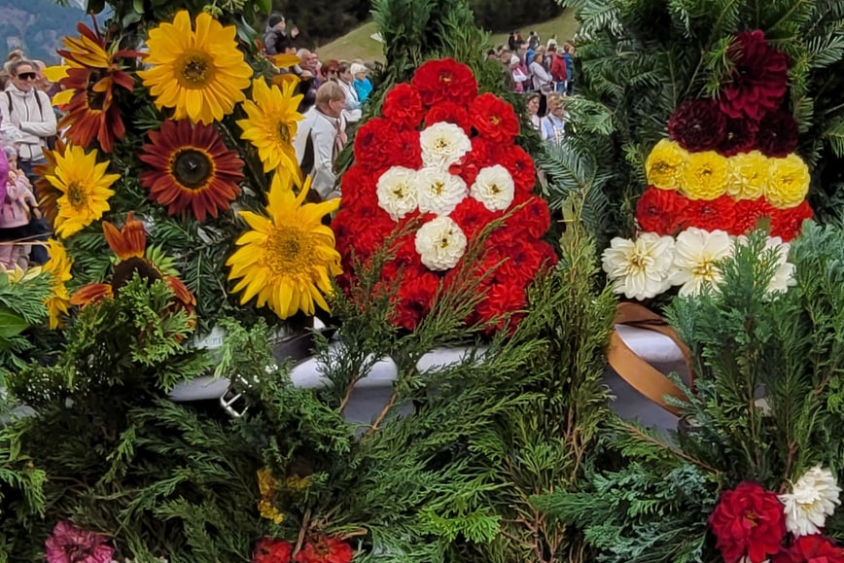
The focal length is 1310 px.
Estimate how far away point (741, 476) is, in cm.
197.4
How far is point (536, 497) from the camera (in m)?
2.04
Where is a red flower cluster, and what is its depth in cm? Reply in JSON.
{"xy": [482, 225], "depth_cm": 220.3}
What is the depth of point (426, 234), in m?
2.18
